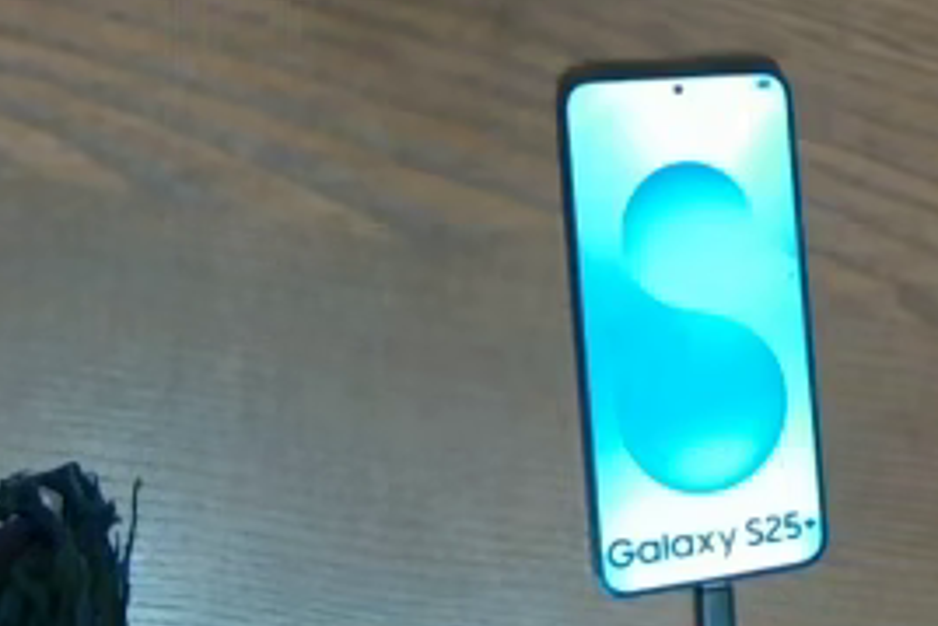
From one end to the other, the phone at (x=677, y=131) is roughly sixteen centimetres.
The estimated width of the phone at (x=677, y=131) is eight centimetres.
The phone at (x=677, y=131) has a depth from the camera of thirty-six centimetres.
